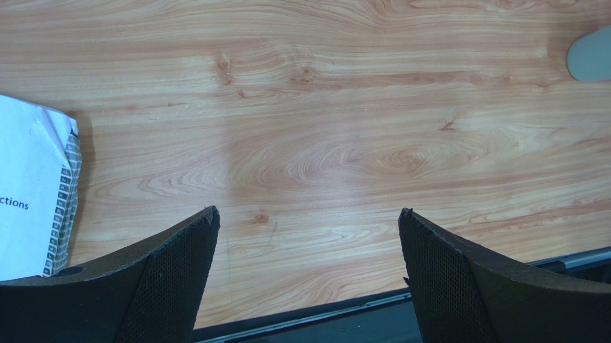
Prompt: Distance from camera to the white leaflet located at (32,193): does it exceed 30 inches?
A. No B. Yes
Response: A

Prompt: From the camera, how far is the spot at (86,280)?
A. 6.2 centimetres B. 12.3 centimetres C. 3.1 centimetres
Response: A

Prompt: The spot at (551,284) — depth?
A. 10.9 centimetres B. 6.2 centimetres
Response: B

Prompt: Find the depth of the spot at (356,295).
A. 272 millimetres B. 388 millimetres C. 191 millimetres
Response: B

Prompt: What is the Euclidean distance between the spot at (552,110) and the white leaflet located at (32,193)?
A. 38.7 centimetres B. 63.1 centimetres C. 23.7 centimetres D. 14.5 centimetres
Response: B

